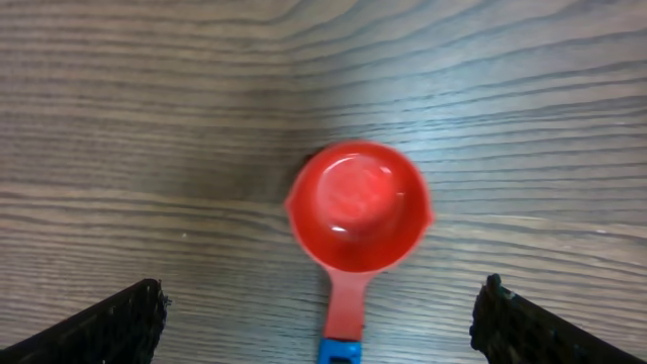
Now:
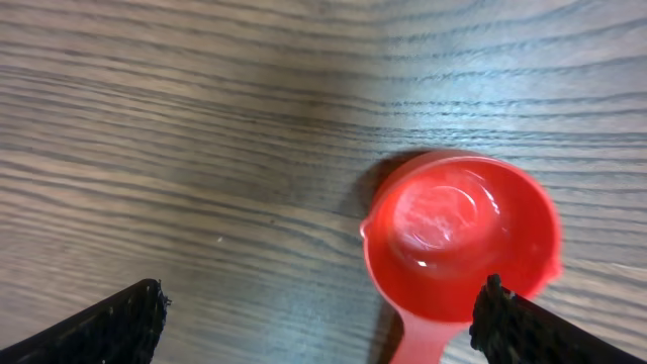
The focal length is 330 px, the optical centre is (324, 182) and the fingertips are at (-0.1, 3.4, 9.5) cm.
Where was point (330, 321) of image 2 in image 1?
[282, 291]
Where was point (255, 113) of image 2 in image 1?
[202, 129]
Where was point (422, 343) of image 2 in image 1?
[347, 290]
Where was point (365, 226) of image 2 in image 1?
[288, 204]
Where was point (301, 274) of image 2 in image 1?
[255, 255]
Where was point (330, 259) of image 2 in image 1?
[276, 240]
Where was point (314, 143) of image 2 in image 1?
[251, 147]
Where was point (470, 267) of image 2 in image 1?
[381, 230]
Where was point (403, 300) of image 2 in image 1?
[330, 261]
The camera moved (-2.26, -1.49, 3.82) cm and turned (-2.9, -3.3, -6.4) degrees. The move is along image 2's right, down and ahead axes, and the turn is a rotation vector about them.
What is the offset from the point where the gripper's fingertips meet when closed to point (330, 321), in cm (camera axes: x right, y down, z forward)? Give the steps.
In image 1: (282, 291)
Lens distortion: small
Without the rotation = (282, 291) rotated by (2.9, 3.3, 6.4) degrees = (291, 268)
Parallax in y = 268 − 321 = -53 px
Pixels from centre = 268 − 182 = 86 px
Depth = (focal length × move down − pixels from centre × move ahead) / parallax = (330 × (-1.49) − 86 × 3.82) / (-53) = (-491.7 − 328.52) / (-53) = -820.22 / (-53) = 15.5 cm
Right of the camera = (x − centre x) × depth / focal length = (330 − 324) × 15.5 / 330 = 0.3 cm
Down from the camera = (y − centre y) × depth / focal length = (321 − 182) × 15.5 / 330 = 6.5 cm
From the fingertips = (right, down, depth) − fingertips = (0.3, 6.5, 15.5) − (-0.1, 3.4, 9.5) = (0.4, 3.1, 6.0) cm
If I closed now, would that point be between the fingertips? no
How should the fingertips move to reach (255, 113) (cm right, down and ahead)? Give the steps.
In image 1: (202, 129)
Lens distortion: small
Without the rotation = (202, 129) rotated by (2.9, 3.3, 6.4) degrees = (229, 101)
Parallax in x = 229 − 255 = -26 px
Pixels from centre = 229 − 324 = -95 px
Depth = (focal length × move right − pixels from centre × move ahead) / parallax = (330 × (-2.26) − (-95) × 3.82) / (-26) = (-745.8 − (-362.9)) / (-26) = -382.9 / (-26) = 14.7 cm
Right of the camera = (x − centre x) × depth / focal length = (255 − 324) × 14.7 / 330 = -3.1 cm
Down from the camera = (y − centre y) × depth / focal length = (113 − 182) × 14.7 / 330 = -3.1 cm
From the fingertips = (right, down, depth) − fingertips = (-3.1, -3.1, 14.7) − (-0.1, 3.4, 9.5) = (-3.0, -6.5, 5.2) cm
If I closed now, would that point be between the fingertips? no
